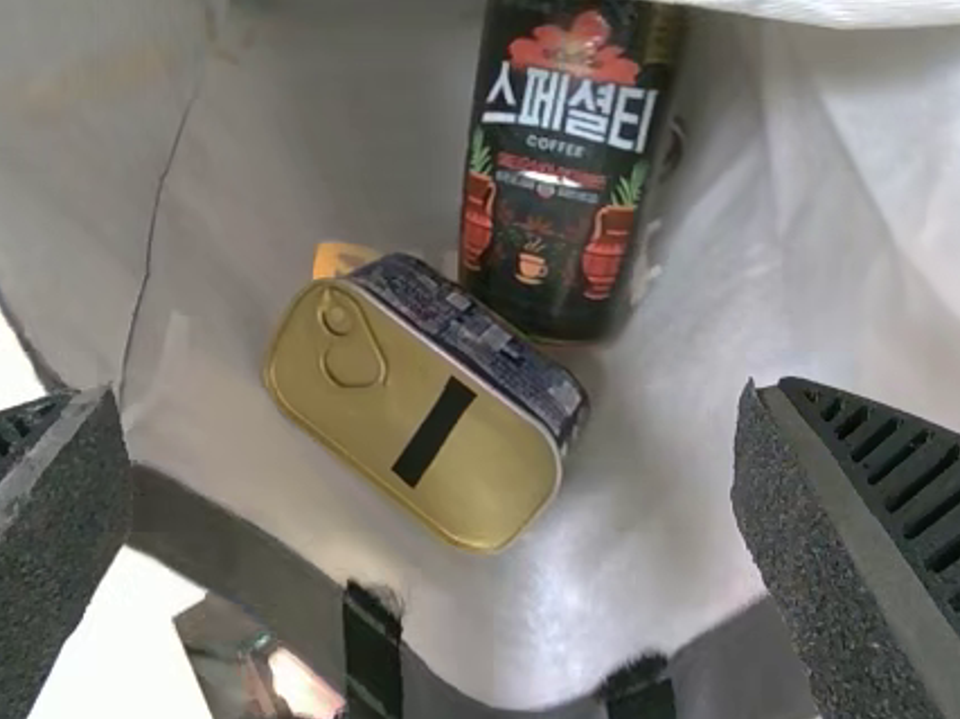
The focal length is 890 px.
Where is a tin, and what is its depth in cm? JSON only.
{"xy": [415, 409], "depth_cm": 27.9}
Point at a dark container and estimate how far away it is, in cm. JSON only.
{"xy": [562, 170], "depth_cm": 29.0}
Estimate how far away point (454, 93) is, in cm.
42.5
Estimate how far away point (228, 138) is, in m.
0.39
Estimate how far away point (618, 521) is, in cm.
28.0
